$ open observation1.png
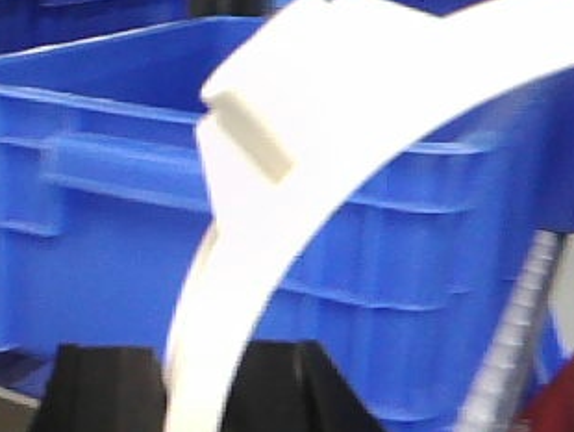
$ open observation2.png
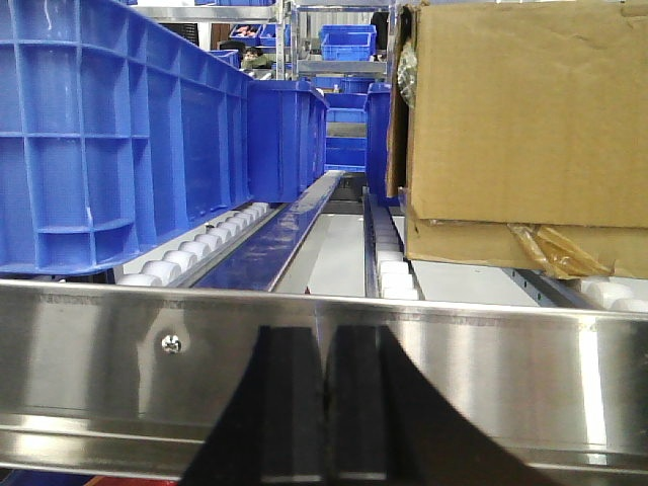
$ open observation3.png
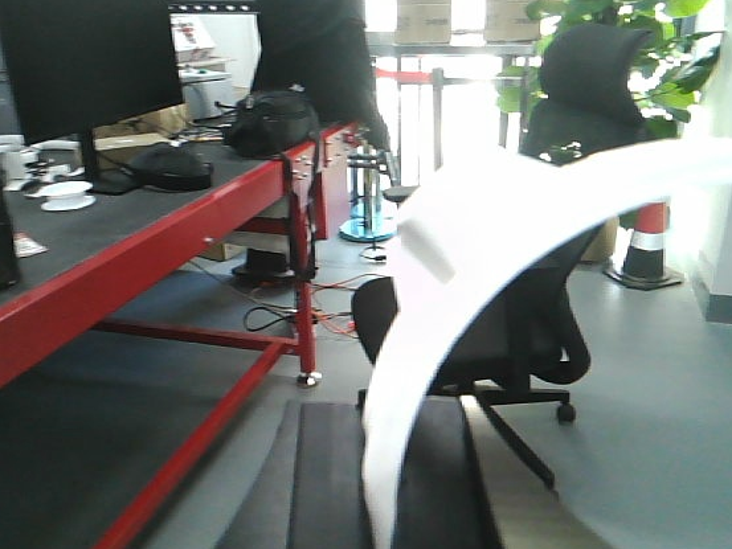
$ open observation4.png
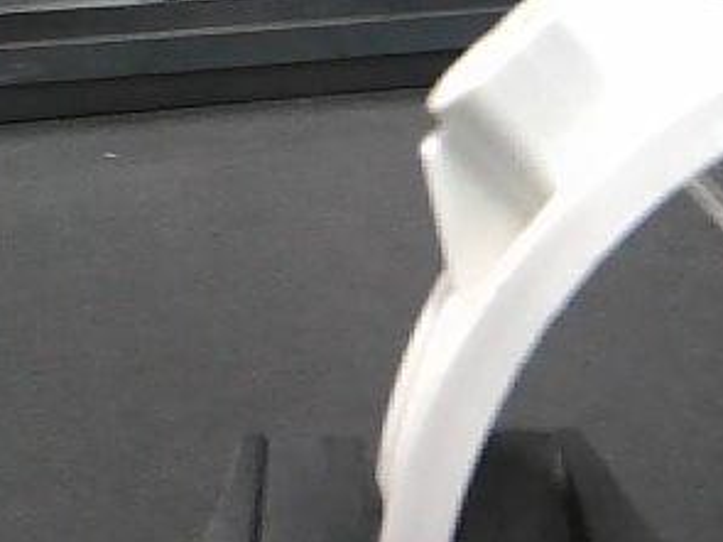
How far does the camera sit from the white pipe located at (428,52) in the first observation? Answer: ~10.7 cm
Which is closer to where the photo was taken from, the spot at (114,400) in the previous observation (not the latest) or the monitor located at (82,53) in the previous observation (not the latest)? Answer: The monitor located at (82,53) in the previous observation (not the latest)
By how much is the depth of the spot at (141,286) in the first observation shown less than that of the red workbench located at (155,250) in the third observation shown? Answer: 67.3 cm
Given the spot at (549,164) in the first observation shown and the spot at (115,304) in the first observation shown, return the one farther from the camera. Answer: The spot at (549,164) in the first observation shown
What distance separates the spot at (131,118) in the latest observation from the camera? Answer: ~124.8 cm
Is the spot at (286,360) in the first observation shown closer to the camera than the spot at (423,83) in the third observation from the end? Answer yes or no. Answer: Yes
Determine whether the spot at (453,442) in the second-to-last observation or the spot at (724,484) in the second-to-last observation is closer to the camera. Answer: The spot at (453,442) in the second-to-last observation
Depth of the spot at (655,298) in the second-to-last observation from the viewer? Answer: ~283.5 cm
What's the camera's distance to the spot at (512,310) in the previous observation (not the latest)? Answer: ~153.8 cm
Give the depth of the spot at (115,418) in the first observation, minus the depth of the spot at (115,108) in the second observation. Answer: -21.9 cm
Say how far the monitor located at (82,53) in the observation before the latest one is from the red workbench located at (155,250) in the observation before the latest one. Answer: ~53.0 cm
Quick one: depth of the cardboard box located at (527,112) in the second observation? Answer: ~35.2 cm
